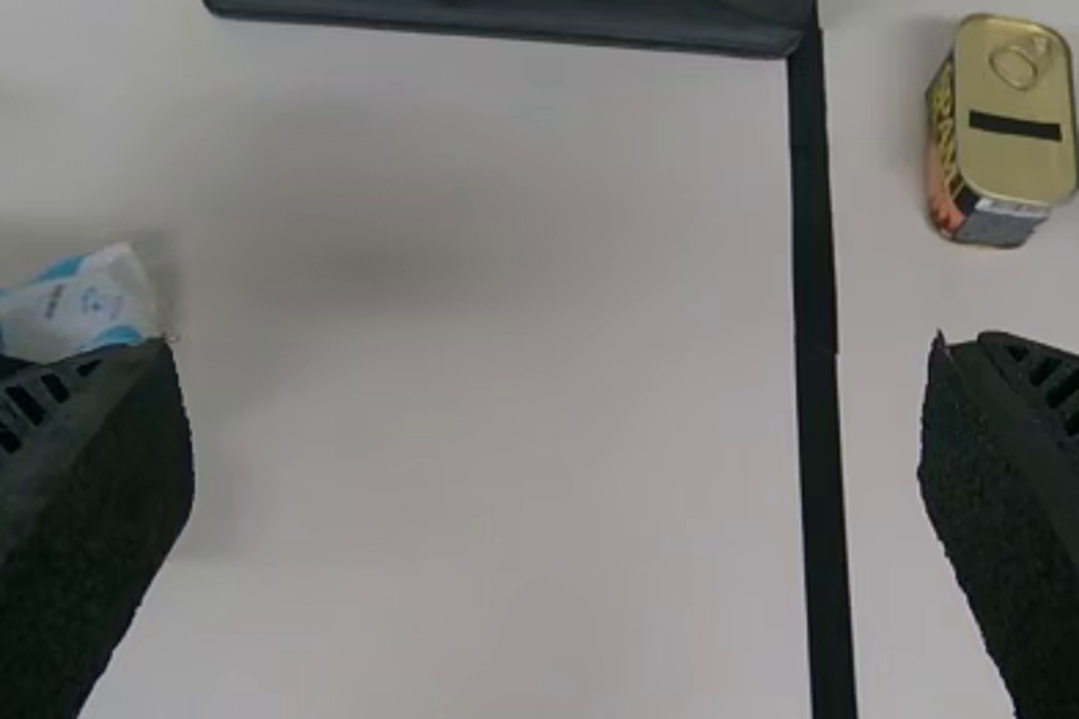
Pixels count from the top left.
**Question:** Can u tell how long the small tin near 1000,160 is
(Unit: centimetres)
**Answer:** 10.8 cm, roughly.

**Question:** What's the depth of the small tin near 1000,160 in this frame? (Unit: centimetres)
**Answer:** Around 47.3 cm.

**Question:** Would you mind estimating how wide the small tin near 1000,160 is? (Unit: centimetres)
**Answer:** Just about 6.3 cm.

